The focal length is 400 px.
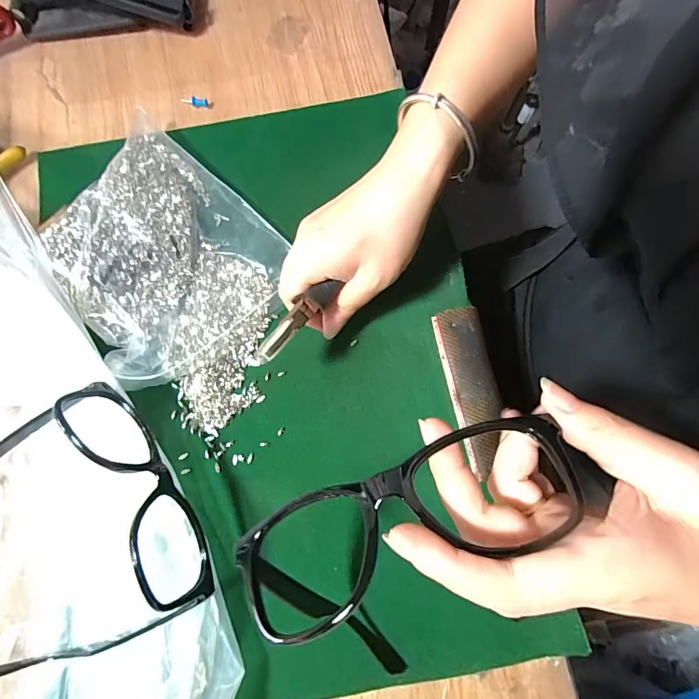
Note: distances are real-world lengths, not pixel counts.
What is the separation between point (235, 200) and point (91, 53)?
210 millimetres

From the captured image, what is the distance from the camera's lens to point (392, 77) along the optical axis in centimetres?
34.3

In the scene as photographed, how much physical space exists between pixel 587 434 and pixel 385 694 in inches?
8.20

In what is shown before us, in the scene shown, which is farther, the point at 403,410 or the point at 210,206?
the point at 210,206

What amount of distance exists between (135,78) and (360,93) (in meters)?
0.199

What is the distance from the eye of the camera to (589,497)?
17.6cm

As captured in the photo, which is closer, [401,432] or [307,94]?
[401,432]

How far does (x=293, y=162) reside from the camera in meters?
0.332

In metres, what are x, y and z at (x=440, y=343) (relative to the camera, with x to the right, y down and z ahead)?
(0.065, -0.005, 0.290)

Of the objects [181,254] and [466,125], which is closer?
[466,125]

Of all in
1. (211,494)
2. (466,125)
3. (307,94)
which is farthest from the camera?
(307,94)

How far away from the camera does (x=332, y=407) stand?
0.286m

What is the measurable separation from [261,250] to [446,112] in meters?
0.155

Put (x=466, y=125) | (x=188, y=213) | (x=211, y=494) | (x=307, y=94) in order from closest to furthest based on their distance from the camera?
(x=466, y=125) < (x=211, y=494) < (x=188, y=213) < (x=307, y=94)

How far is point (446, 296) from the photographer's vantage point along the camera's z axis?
30.0 cm

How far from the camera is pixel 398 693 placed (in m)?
0.243

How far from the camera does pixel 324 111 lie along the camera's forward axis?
0.342m

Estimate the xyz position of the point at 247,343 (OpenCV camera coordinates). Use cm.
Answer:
(-7.4, -0.4, 29.3)

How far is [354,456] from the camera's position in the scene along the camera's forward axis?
0.276 m

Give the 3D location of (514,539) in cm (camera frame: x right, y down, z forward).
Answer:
(5.9, 6.8, 14.6)

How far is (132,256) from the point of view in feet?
0.940

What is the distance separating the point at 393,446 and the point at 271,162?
0.246 metres

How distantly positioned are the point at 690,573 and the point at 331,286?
0.199 meters
